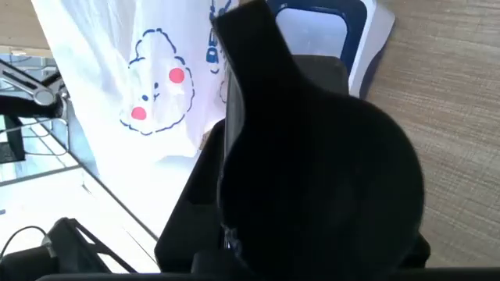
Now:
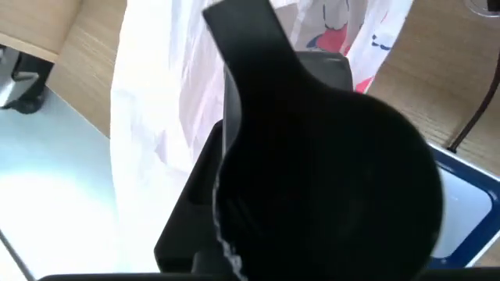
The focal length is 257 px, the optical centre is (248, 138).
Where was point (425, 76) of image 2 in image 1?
out of view
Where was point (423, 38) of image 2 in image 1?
out of view
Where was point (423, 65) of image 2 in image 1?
out of view
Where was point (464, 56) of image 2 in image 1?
out of view
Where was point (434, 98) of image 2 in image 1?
out of view
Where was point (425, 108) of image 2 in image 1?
out of view
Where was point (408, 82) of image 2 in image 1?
out of view
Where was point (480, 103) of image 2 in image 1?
out of view
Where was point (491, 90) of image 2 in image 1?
out of view
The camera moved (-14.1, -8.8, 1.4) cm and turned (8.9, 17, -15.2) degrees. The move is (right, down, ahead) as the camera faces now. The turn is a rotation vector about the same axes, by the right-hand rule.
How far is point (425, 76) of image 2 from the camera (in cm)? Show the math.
Same point in image 1: out of view, so can't triangulate
Depth ≈ 24.7 cm
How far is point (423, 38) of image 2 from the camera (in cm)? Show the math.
Same point in image 1: out of view, so can't triangulate
Depth ≈ 25.4 cm
